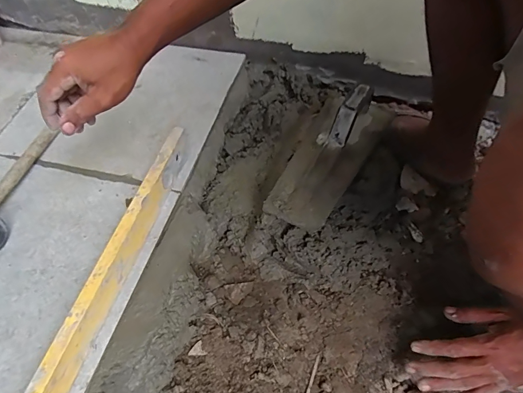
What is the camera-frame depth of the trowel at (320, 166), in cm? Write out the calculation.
Edge pixels: (371, 90), (286, 221)
Physical size across the line of sight ≈ 24.1 cm
Size in the image = √((371 − 286)² + (221 − 90)²) = 156 px
Focal length ≈ 360 px
Distance = focal length × physical size ÷ size in the image = 360 × 24.1 ÷ 156 = 55.6 cm
